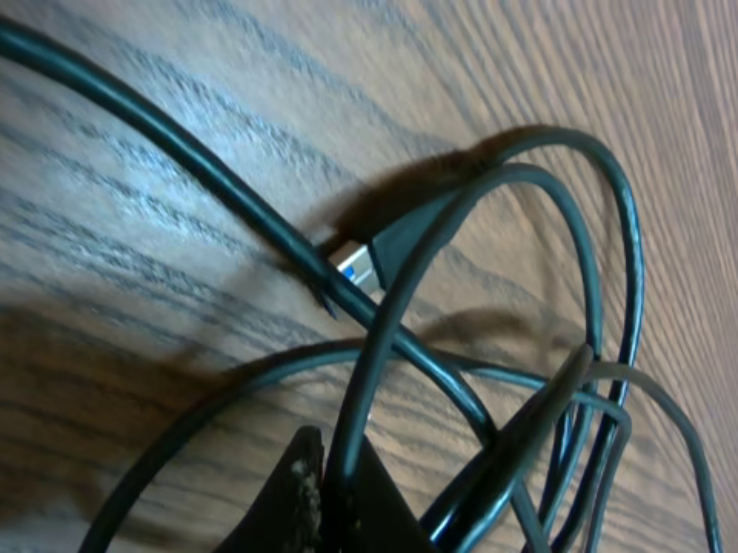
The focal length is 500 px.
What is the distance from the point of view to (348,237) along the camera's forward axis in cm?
10.6

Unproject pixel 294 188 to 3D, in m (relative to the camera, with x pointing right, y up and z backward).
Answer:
(-0.014, 0.017, -0.096)

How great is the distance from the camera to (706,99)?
178 millimetres

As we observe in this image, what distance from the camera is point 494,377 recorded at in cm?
14.7

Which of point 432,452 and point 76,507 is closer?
point 76,507

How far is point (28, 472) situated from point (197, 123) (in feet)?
0.214

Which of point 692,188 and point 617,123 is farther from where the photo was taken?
point 692,188

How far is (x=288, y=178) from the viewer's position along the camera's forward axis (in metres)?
0.094

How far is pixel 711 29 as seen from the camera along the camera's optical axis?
0.552 ft

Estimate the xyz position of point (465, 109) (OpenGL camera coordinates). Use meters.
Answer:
(0.022, 0.038, -0.116)

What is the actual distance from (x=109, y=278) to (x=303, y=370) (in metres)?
0.044

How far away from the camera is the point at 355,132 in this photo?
0.330 feet

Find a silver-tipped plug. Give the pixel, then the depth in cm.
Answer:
(360, 266), 10.3 cm

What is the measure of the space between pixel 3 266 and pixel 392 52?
0.079 meters

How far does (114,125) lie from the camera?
0.245 ft

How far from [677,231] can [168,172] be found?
0.184 metres

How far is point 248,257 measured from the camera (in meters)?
0.094

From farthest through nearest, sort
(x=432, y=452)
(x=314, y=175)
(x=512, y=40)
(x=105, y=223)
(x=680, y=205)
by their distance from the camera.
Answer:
1. (x=680, y=205)
2. (x=432, y=452)
3. (x=512, y=40)
4. (x=314, y=175)
5. (x=105, y=223)
